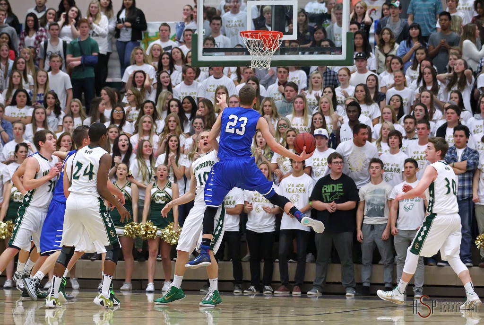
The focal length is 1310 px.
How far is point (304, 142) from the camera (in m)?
16.44
